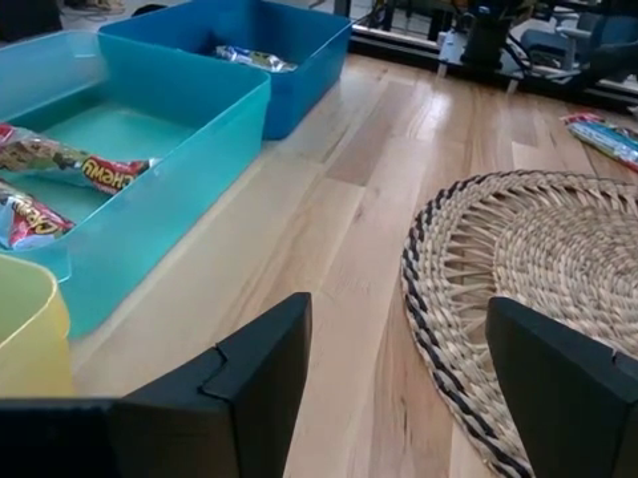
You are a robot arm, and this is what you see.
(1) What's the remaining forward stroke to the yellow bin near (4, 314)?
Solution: Roughly 6 centimeters ahead of the tips.
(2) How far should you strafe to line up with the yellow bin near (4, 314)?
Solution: About 16 centimeters left.
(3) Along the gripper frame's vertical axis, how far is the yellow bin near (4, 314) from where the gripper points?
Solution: It's 3 centimeters down.
